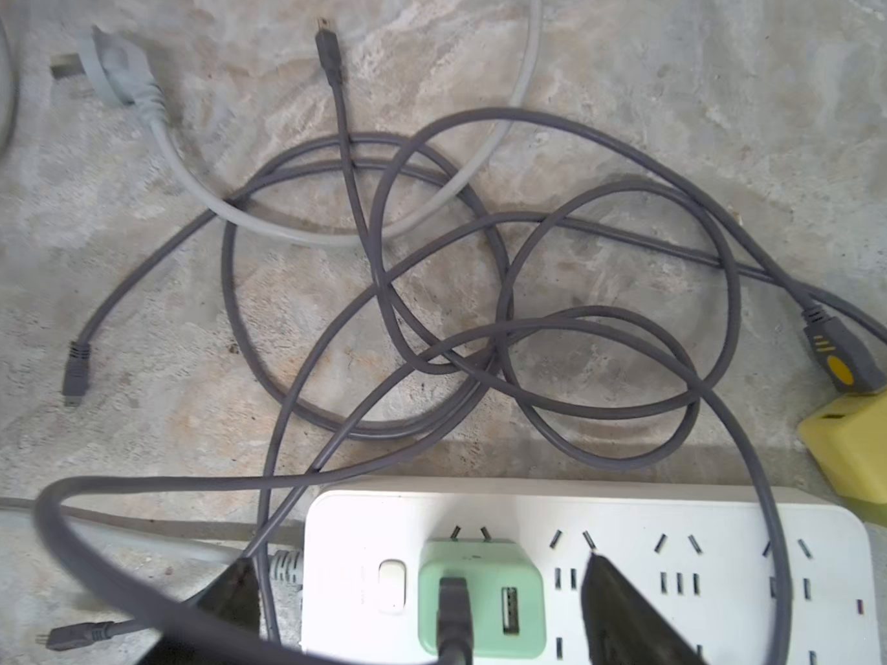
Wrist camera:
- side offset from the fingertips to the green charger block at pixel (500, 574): Right 1.1 inches.
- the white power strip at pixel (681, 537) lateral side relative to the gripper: Right.
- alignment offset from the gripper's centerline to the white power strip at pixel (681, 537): Right 4.3 inches and down 2.5 inches.
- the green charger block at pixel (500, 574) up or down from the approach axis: Down.
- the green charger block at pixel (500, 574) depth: 5.5 inches.
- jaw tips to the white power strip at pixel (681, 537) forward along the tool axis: 2.4 inches.
